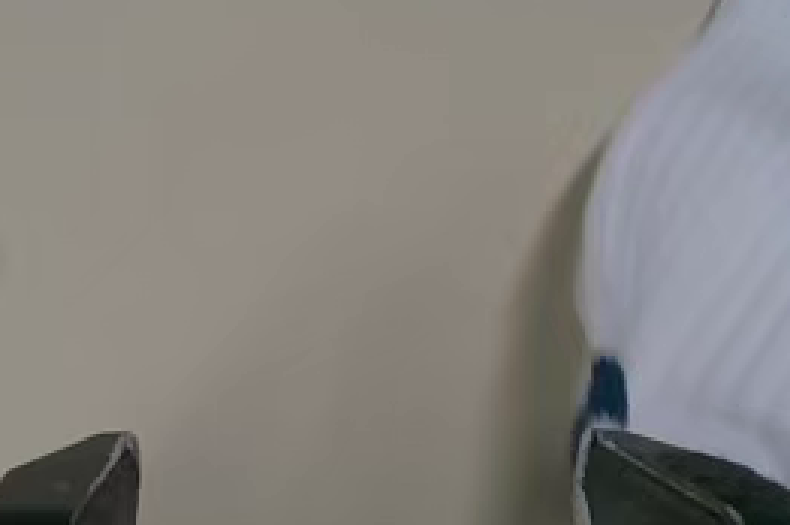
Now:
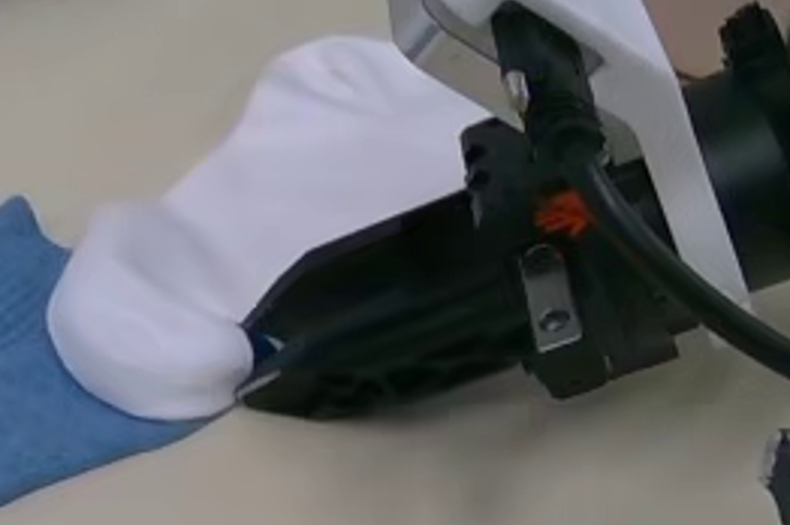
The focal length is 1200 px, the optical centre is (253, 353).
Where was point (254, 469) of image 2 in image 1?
out of view
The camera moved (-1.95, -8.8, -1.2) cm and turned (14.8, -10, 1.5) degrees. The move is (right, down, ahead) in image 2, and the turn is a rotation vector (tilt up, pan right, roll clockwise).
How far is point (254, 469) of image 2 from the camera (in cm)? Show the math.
In image 1: out of view, so can't triangulate
Depth by eye ≈ 27.7 cm
